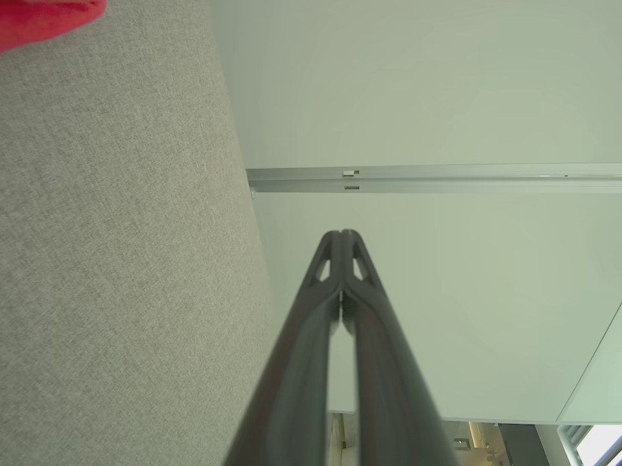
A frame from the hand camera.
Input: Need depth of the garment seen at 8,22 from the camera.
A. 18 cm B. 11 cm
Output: B.
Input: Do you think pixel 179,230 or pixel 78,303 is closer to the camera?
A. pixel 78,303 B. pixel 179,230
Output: A.
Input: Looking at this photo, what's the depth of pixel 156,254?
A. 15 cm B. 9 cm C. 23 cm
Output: C.
